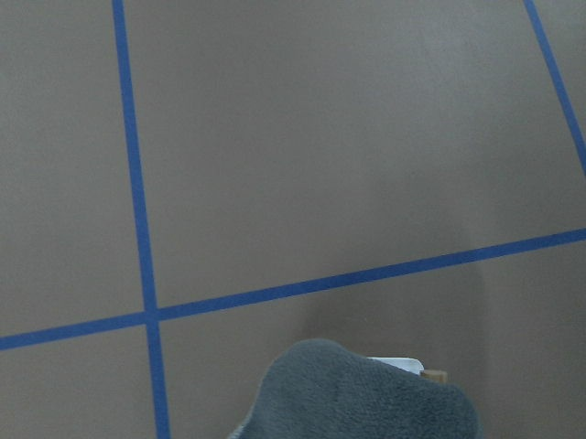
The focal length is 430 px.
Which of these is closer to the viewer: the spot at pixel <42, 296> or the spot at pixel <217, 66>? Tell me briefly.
The spot at pixel <42, 296> is closer to the camera.
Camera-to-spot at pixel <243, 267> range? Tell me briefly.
Roughly 35.0 cm.
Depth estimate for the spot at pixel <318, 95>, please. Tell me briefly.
Close to 38.9 cm.
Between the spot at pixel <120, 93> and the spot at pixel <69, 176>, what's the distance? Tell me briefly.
Just about 8.5 cm.
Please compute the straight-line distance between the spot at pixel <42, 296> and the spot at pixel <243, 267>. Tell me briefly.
15.8 cm
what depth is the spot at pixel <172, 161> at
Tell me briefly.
Somewhere near 36.6 cm.
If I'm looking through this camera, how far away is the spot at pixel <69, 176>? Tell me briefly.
Its depth is about 35.7 cm.
